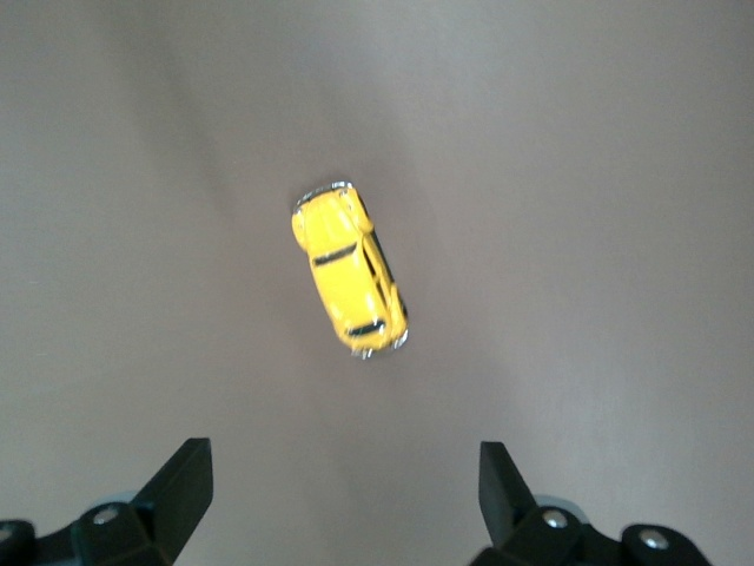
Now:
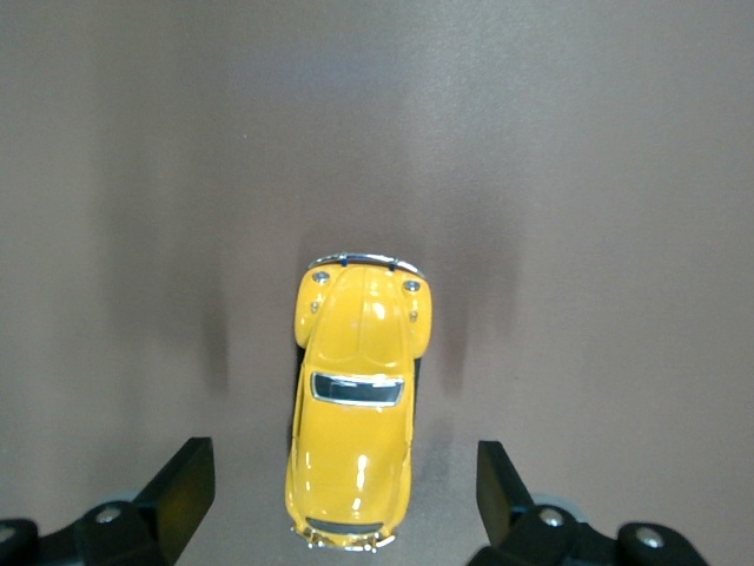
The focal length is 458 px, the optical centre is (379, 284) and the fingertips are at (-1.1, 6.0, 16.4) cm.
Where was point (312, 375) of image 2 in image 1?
[313, 260]
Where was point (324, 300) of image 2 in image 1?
[305, 222]
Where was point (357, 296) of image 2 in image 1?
[318, 212]
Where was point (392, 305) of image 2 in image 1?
[337, 208]
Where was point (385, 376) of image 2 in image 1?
[347, 243]
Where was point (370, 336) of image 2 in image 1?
[332, 228]
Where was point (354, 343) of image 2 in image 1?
[325, 235]
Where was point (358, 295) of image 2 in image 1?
[318, 211]
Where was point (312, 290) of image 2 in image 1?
[297, 219]
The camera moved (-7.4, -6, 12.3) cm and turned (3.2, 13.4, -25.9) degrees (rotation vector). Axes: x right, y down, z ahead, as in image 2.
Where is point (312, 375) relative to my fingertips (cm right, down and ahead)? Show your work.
In image 1: (313, 260)
Lens distortion: small
Corrected for the turn = (313, 260) rotated by (-3.2, -13.4, 25.9) degrees = (215, 231)
Shift in y = 231 - 375 = -144 px
Pixels from centre = 231 - 284 = -53 px
Depth = (focal length * move down - pixels from centre * move ahead) / shift = (458 * (-6) - (-53) * 12.3) / (-144) = (-2748 - (-651.9)) / (-144) = -2096.1 / (-144) = 14.6 cm
Right of the camera = (x - centre x) * depth / focal length = (312 - 379) * 14.6 / 458 = -2.1 cm
Down from the camera = (y - centre y) * depth / focal length = (375 - 284) * 14.6 / 458 = 2.9 cm
From the fingertips = (right, down, depth) - fingertips = (-2.1, 2.9, 14.6) - (-1.1, 6.0, 16.4) = (-1.0, -3.1, -1.8) cm
Is that point where the fingertips would close? no
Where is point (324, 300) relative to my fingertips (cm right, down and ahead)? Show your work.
In image 1: (305, 222)
Lens distortion: small
Corrected for the turn = (305, 222) rotated by (-3.2, -13.4, 25.9) degrees = (225, 192)
Shift in y = 192 - 300 = -108 px
Pixels from centre = 192 - 284 = -92 px
Depth = (focal length * move down - pixels from centre * move ahead) / shift = (458 * (-6) - (-92) * 12.3) / (-108) = (-2748 - (-1131.6)) / (-108) = -1616.4 / (-108) = 15.0 cm
Right of the camera = (x - centre x) * depth / focal length = (324 - 379) * 15.0 / 458 = -1.8 cm
Down from the camera = (y - centre y) * depth / focal length = (300 - 284) * 15.0 / 458 = 0.5 cm
From the fingertips = (right, down, depth) - fingertips = (-1.8, 0.5, 15.0) - (-1.1, 6.0, 16.4) = (-0.7, -5.5, -1.4) cm
Is that point where the fingertips would close? no
